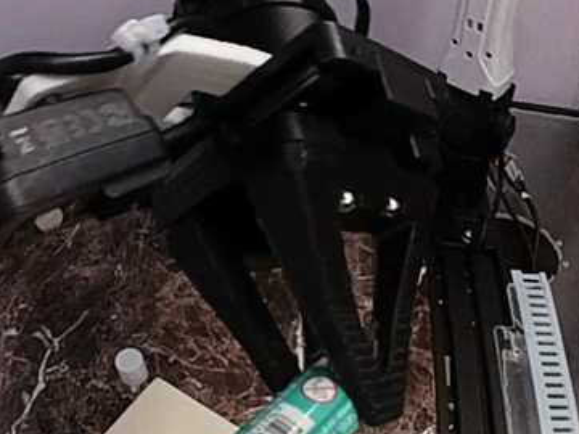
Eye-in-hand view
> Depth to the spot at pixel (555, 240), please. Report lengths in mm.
553
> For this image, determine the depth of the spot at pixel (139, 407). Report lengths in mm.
406
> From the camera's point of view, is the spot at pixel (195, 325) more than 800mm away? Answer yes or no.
No.
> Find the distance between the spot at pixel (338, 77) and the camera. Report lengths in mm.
141
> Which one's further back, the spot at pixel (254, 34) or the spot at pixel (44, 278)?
spot at pixel (44, 278)
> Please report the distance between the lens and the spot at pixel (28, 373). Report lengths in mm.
425
